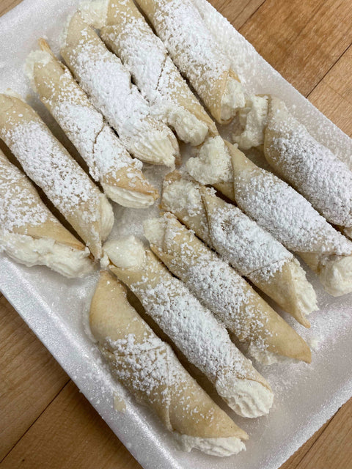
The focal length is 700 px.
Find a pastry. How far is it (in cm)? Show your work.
Position in the image: (158, 375)
Opposite edges: (94, 294), (226, 454)
Span in the image = sqrt((226 - 94)^2 + (454 - 294)^2) = 207 px
True span: about 11.0 cm
Depth = focal length * true span / span in the image = 700 * 11.0 / 207 = 37.2 cm
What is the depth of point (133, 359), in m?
0.372
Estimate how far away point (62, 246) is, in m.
0.380
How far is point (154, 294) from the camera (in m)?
0.378
